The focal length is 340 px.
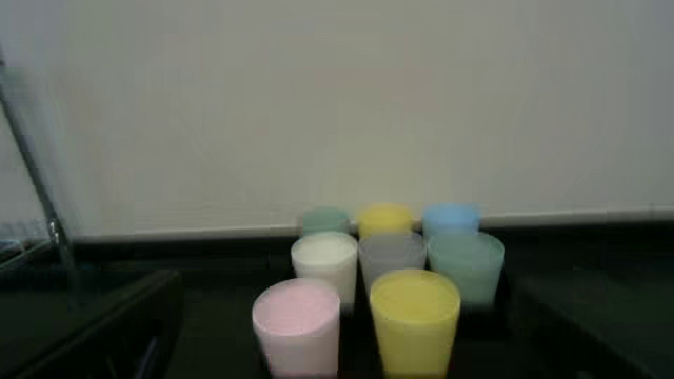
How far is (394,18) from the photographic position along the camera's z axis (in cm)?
49.3

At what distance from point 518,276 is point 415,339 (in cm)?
27.7

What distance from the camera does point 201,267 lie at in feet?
1.97

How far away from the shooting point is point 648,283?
0.44m

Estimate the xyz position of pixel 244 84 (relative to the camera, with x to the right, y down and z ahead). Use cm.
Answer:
(-13.6, -16.7, 53.7)

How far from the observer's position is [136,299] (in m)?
0.08

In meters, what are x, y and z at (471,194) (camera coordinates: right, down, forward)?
(0.233, 0.006, 0.565)

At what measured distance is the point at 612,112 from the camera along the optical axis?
51.2 cm

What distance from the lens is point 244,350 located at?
399 mm

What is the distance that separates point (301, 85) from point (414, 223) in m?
0.29

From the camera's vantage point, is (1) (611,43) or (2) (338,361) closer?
(2) (338,361)

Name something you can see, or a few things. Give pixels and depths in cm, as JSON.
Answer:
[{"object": "plain cream wall", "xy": [337, 105], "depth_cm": 53.7}]

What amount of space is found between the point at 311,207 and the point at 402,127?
8.03 inches

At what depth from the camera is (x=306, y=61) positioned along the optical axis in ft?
1.71

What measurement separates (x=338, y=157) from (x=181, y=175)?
276 millimetres

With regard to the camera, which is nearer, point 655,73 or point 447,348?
point 447,348

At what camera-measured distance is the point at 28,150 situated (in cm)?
58.7
